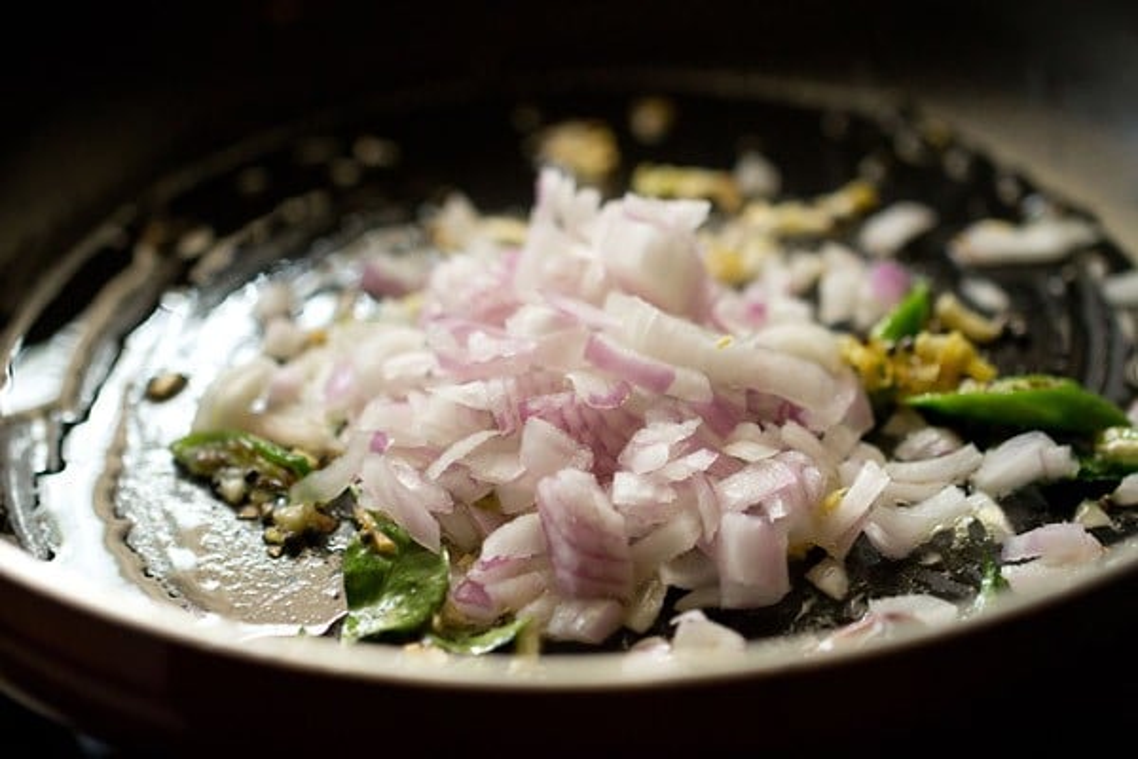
> If I drew a straight line from the curry leaf @ (x=391, y=585) to the white onion piece @ (x=1021, y=241), how long would it be? Tell me briefly.
Best guess: 14.1cm.
> How far apart are the pile of chopped onion @ (x=636, y=420) and point (x=435, y=623) in real space, point to point? Tell me briefly.
About 4.3cm, straight-line.
> depth from camera for the pile of chopped onion
Tell me briefly.
32.2cm.
> whether the white onion piece @ (x=1021, y=241) is farther from the viewer than the curry leaf @ (x=391, y=585)
Yes
> please estimate depth for point (x=363, y=78)
Answer in a sentence.
It's about 44.5cm away.
